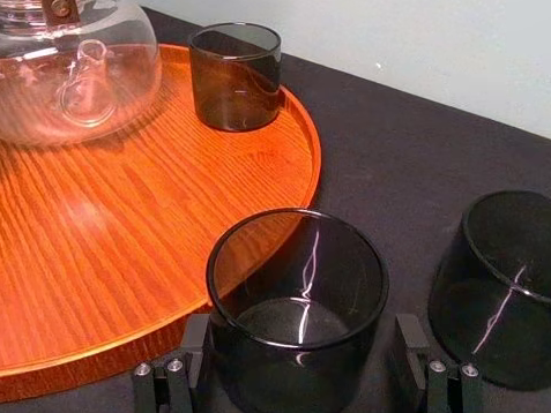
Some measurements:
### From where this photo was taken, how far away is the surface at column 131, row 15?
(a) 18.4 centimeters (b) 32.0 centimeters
b

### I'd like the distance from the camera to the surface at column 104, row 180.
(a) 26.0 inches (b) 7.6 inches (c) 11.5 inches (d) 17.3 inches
c

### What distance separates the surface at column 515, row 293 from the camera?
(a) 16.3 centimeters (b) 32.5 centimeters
a

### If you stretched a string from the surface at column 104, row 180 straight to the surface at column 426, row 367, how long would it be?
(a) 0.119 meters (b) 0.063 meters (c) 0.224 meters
c

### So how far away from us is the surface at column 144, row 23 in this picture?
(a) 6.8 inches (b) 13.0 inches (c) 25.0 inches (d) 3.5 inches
b

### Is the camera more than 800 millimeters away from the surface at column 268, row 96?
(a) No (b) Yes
a

